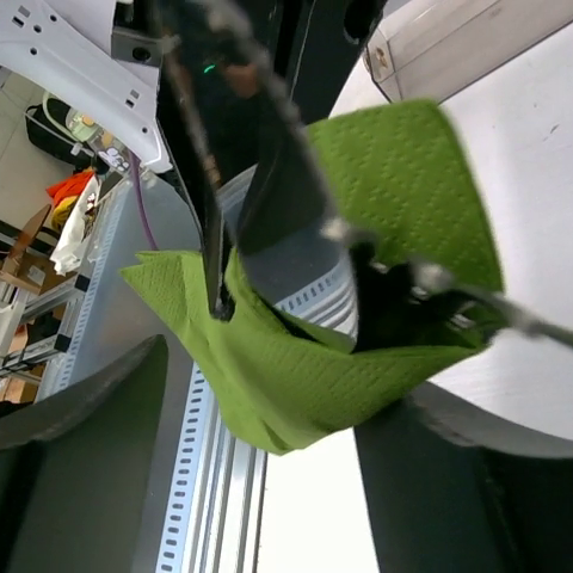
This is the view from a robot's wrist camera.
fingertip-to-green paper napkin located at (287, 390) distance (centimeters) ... 4
